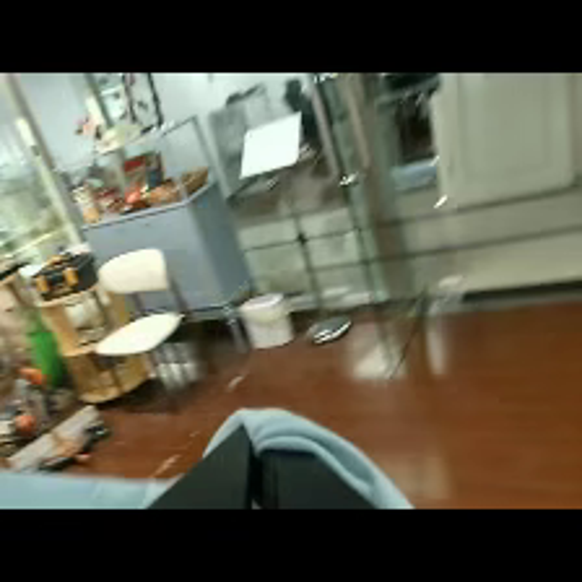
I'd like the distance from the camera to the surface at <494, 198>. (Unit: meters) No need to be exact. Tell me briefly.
The surface at <494, 198> is at a depth of 3.5 m.
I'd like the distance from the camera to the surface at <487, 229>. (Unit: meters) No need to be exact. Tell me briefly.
The surface at <487, 229> is at a depth of 3.6 m.
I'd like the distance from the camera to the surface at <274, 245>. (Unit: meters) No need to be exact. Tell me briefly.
The surface at <274, 245> is at a depth of 4.2 m.
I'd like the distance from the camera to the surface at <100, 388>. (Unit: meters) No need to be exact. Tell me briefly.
The surface at <100, 388> is at a depth of 4.0 m.
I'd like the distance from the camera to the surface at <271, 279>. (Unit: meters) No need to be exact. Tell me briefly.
The surface at <271, 279> is at a depth of 4.3 m.
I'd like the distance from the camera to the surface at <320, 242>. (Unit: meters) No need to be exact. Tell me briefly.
The surface at <320, 242> is at a depth of 4.0 m.
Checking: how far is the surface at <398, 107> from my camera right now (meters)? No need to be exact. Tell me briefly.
In this image, the depth of the surface at <398, 107> is roughly 3.4 m.
